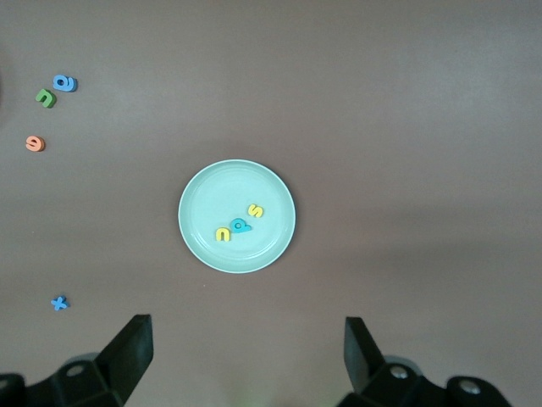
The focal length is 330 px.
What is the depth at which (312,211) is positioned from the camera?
578mm

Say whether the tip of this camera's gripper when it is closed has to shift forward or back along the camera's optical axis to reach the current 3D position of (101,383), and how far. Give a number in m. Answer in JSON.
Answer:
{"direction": "back", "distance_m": 0.060}

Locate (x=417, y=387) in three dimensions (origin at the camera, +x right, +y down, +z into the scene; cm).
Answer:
(4.4, 5.6, 9.9)

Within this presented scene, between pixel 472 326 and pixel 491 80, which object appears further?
pixel 472 326

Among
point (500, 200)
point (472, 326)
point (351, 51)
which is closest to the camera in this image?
point (351, 51)

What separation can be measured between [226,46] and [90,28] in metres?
0.224

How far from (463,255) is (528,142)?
21.9cm

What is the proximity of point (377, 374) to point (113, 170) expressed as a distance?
0.574 metres

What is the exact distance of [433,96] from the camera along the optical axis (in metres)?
0.536

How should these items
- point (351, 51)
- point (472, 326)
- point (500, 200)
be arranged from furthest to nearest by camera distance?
1. point (472, 326)
2. point (500, 200)
3. point (351, 51)

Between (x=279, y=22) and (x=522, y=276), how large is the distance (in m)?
0.618

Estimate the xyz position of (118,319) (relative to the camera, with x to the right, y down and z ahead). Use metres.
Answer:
(-0.300, 0.221, 0.629)

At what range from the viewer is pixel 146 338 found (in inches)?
5.64

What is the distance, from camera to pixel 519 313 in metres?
0.606

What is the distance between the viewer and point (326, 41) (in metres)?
0.524

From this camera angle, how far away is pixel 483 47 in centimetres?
52.1

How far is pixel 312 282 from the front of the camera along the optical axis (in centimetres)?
60.5

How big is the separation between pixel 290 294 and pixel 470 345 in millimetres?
362

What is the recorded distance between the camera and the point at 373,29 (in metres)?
0.519

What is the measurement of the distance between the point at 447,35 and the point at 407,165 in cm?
21.3

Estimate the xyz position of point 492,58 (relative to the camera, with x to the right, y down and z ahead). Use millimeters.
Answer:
(354, -237, 523)

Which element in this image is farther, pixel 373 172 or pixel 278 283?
pixel 278 283

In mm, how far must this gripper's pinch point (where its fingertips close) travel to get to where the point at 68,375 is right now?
82

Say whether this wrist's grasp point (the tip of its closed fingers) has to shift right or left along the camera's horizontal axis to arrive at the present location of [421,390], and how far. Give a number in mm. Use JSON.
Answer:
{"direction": "right", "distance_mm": 56}

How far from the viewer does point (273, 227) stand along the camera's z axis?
0.580 m

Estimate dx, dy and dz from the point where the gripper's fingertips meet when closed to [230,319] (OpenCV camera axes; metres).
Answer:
(-0.070, 0.158, 0.460)

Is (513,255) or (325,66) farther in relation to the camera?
(513,255)
